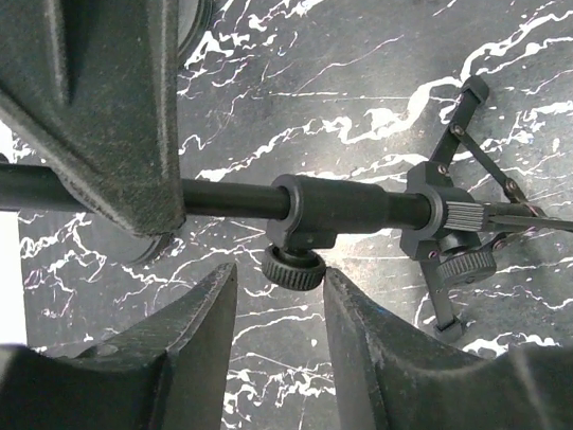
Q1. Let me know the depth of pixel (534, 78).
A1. roughly 25.0 centimetres

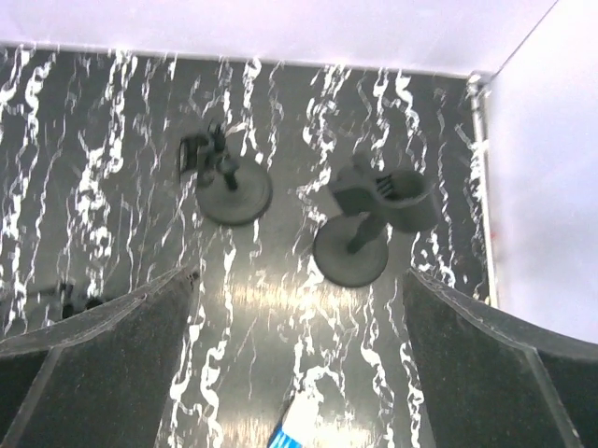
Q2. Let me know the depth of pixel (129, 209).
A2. roughly 54.3 centimetres

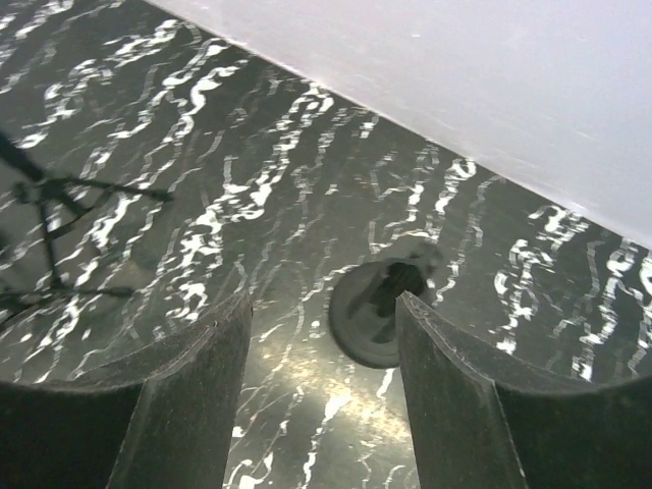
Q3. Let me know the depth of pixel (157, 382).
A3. roughly 6.9 centimetres

